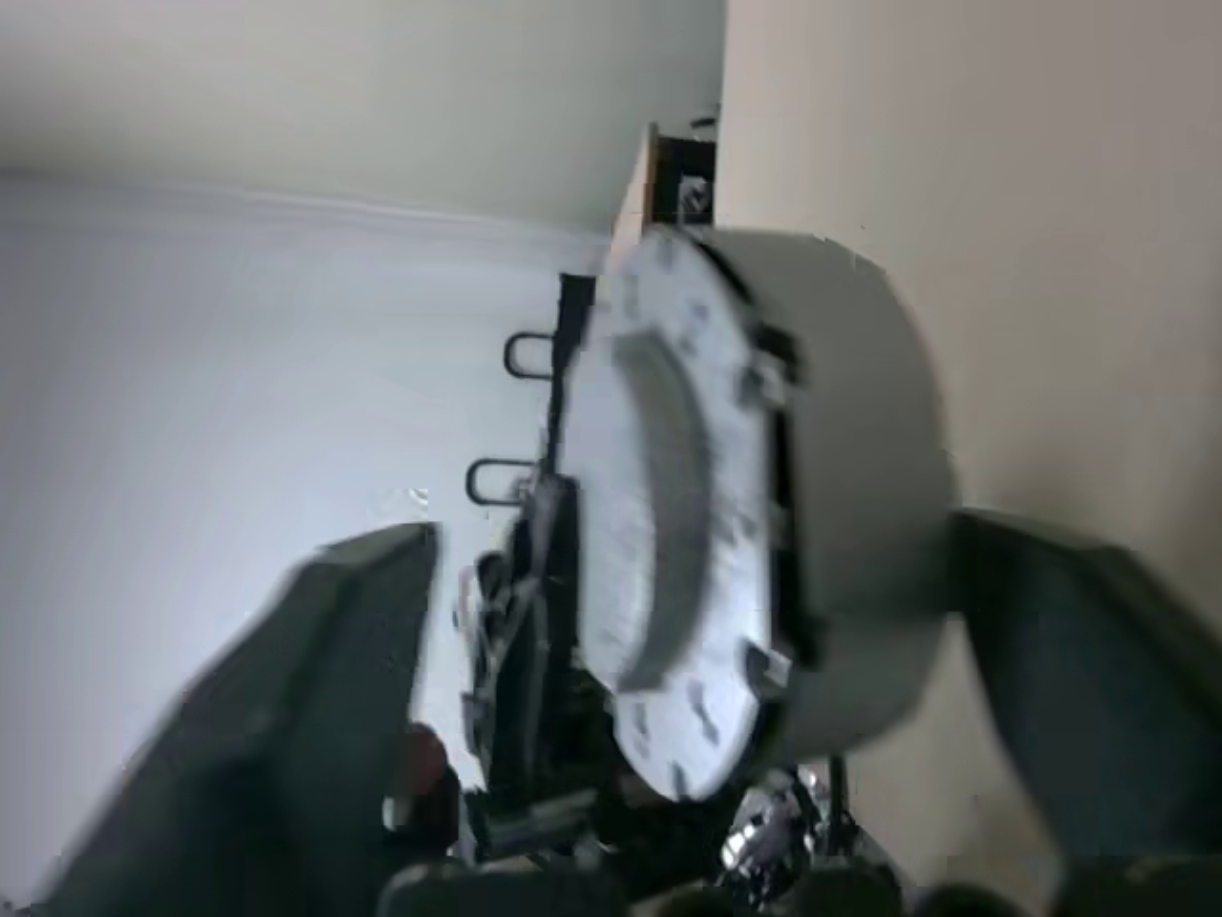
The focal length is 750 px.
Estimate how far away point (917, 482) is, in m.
0.088
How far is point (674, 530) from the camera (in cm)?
9.6
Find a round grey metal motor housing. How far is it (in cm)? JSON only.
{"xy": [774, 524], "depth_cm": 8.3}
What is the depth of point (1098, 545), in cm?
7.9
